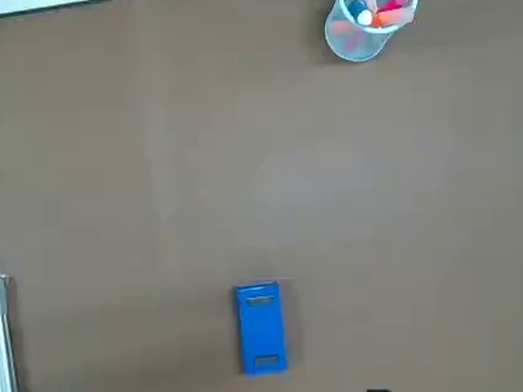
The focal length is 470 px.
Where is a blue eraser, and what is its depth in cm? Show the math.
Location: (260, 311)
Opposite edges: (256, 283), (266, 373)
Size in pixels = √((266 − 256)² + (373 − 283)²) = 91 px
Actual size ≈ 11.2 cm
Depth = focal length × actual size ÷ size in pixels = 470 × 11.2 ÷ 91 = 57.8 cm
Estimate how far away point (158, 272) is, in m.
0.602
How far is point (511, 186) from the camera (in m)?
0.613
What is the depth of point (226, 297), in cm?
60.3
